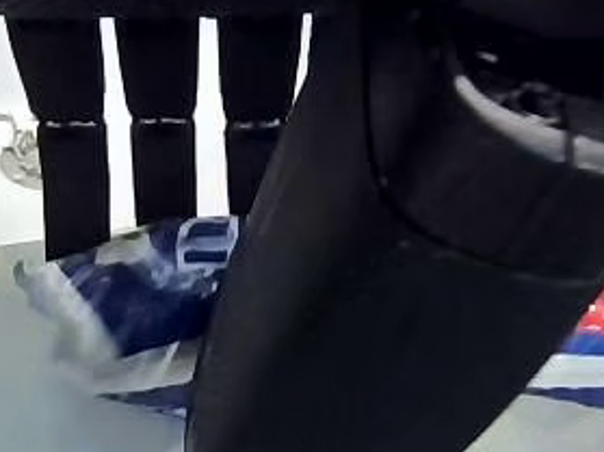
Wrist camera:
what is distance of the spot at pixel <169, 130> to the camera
132 mm

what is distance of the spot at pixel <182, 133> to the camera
133 mm

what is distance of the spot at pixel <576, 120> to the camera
52 mm

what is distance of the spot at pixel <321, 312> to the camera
62 mm

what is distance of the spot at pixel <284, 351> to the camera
67 mm

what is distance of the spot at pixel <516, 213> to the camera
51 mm

